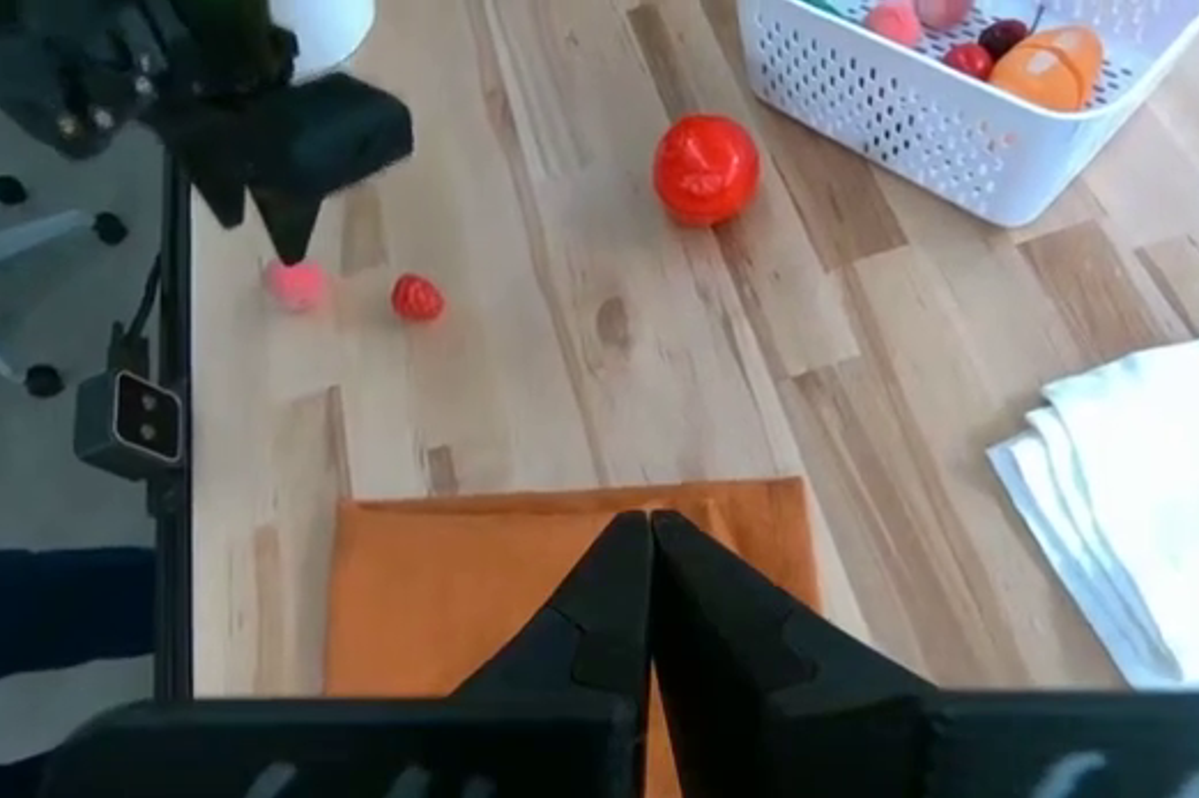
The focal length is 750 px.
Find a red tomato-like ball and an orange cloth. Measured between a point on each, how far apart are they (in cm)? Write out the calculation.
Red tomato-like ball: at (705, 159), depth ≈ 37.1 cm
Orange cloth: at (449, 564), depth ≈ 34.9 cm
Difference in the image plane ≈ 23.2 cm
Depth difference = 37.1 − 34.9 = 2.2 cm
Total distance = √(difference in the image plane² + depth difference²) = √(23.2² + 2.2²) = 23.3 cm
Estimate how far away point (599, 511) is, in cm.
34.7
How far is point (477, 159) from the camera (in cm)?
45.9
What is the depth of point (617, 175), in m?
0.43
